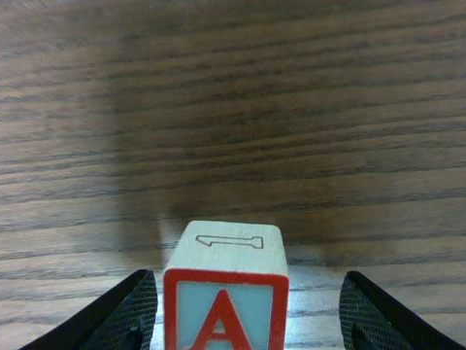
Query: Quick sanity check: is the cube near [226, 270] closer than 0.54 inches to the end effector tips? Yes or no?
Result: No.
